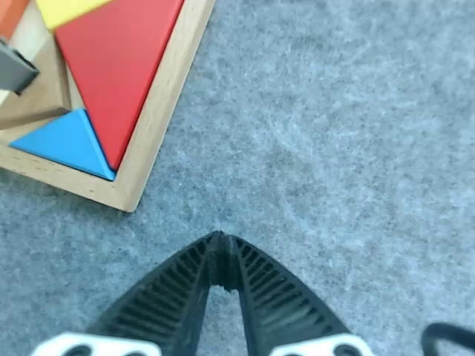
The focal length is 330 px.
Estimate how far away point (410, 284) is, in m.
0.130
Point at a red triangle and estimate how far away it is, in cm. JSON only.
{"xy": [113, 46], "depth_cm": 14.1}
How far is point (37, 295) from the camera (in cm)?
13.7
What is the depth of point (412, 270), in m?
0.130
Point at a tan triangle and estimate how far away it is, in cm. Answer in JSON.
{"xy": [45, 99], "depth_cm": 13.9}
